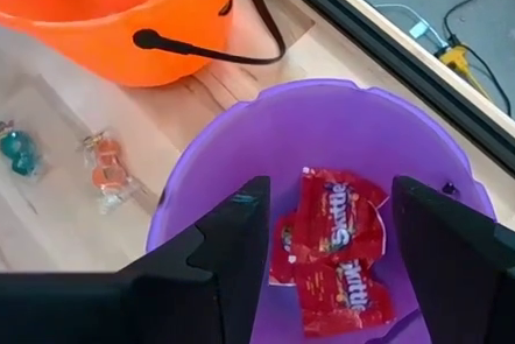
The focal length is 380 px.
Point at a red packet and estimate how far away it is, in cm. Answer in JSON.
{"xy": [344, 299], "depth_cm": 27.3}
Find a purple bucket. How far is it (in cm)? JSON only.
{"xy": [315, 123], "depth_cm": 24.2}
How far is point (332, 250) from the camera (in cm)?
26.7
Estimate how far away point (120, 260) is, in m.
0.307
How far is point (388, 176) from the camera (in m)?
0.265
